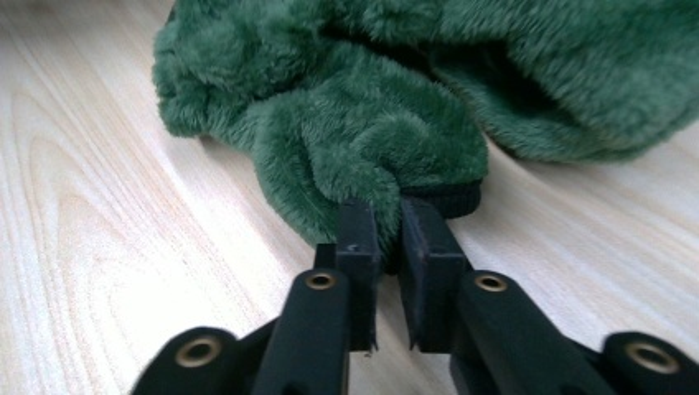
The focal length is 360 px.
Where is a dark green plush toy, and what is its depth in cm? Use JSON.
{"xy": [355, 89], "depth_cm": 10.4}
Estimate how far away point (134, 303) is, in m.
0.122
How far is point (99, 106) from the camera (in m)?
0.174
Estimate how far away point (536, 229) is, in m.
0.121
